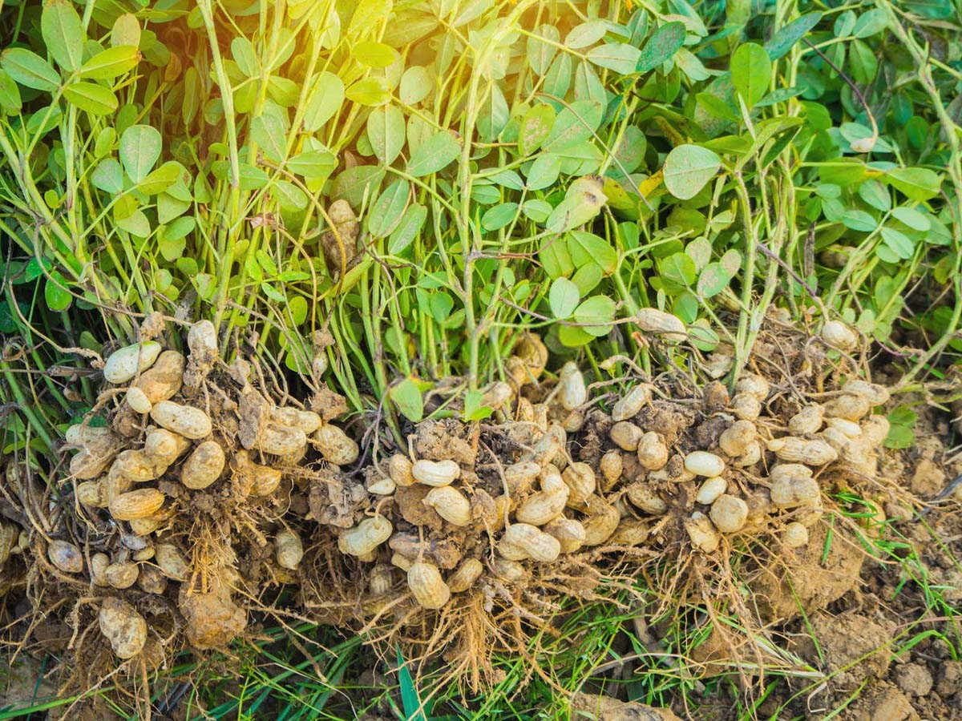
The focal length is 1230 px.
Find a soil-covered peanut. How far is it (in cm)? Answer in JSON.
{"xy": [182, 419], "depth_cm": 59.0}
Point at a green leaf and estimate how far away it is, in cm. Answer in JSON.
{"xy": [750, 72], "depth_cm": 62.7}
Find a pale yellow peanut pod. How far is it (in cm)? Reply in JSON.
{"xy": [804, 451], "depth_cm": 63.2}
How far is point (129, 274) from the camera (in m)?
0.626
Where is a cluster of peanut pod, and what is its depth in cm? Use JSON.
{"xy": [168, 480], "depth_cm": 60.3}
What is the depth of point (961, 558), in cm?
71.2
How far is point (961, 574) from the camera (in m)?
0.703
